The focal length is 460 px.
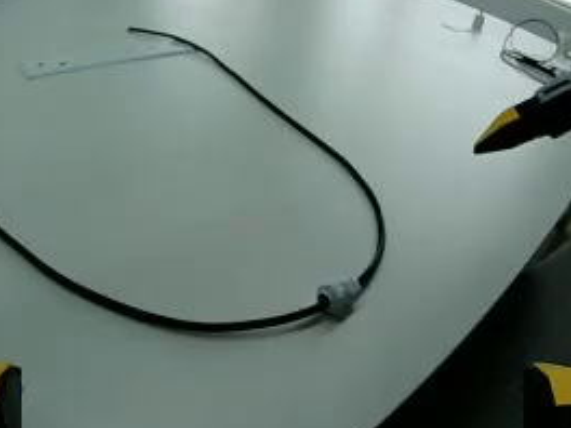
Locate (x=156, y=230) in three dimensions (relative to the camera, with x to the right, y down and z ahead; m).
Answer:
(-0.105, 0.014, 0.365)

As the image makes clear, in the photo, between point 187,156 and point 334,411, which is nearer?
point 334,411

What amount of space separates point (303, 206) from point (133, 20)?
0.63 metres

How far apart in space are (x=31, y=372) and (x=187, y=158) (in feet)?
0.90

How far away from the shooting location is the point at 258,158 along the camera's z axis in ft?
1.57

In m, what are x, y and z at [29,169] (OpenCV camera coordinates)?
(-0.248, -0.038, 0.392)

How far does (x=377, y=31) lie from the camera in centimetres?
104.3

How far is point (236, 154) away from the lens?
1.566ft

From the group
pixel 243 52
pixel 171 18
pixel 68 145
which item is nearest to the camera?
pixel 68 145

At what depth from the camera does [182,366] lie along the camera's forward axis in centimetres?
27.0

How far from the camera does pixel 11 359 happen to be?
240mm

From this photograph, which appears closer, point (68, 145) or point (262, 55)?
point (68, 145)

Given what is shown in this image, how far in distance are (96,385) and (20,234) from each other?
0.505 ft

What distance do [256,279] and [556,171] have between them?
50.2 cm

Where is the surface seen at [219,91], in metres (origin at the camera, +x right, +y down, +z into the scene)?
(-0.089, -0.164, 0.598)

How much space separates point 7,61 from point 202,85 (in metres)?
0.32

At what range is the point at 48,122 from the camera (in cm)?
46.4

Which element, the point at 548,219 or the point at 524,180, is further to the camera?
the point at 524,180

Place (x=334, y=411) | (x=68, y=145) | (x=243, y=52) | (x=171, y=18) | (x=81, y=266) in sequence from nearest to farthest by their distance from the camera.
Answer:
1. (x=334, y=411)
2. (x=81, y=266)
3. (x=68, y=145)
4. (x=243, y=52)
5. (x=171, y=18)

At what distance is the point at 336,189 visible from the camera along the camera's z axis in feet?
1.51

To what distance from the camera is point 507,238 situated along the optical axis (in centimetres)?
43.7

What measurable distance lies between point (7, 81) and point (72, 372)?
47.1 cm

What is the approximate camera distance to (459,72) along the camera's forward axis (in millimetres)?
902
